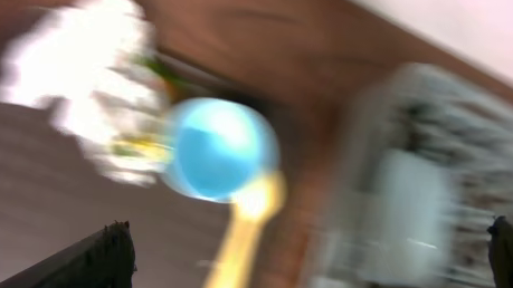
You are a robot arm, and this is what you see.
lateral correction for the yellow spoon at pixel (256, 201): left
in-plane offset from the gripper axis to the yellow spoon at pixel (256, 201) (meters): left: 0.047 and down: 0.145
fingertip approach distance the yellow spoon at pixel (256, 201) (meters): 0.212
